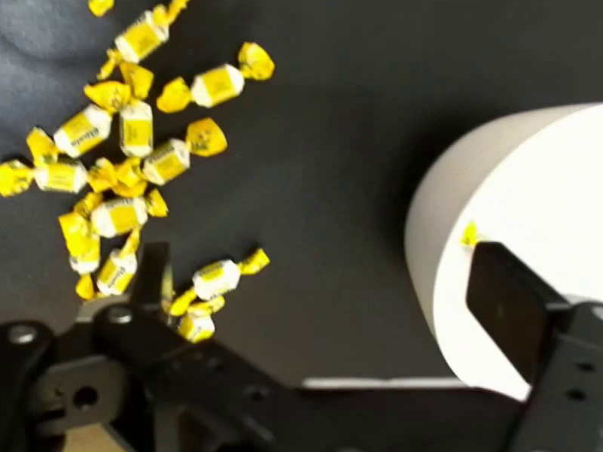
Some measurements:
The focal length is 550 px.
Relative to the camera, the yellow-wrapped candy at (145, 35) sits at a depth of 247 millimetres.
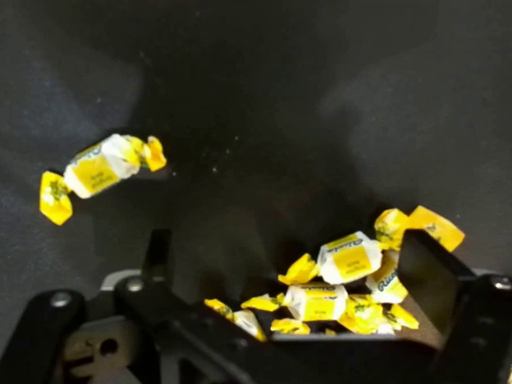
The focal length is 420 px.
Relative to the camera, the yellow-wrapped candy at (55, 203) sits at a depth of 156 millimetres.
